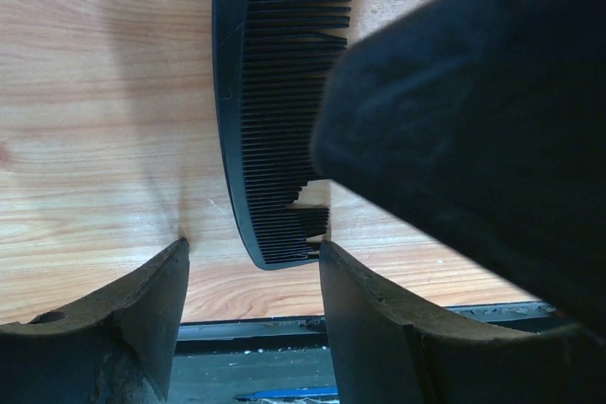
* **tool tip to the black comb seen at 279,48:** 81 mm
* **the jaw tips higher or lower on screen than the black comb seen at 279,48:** lower
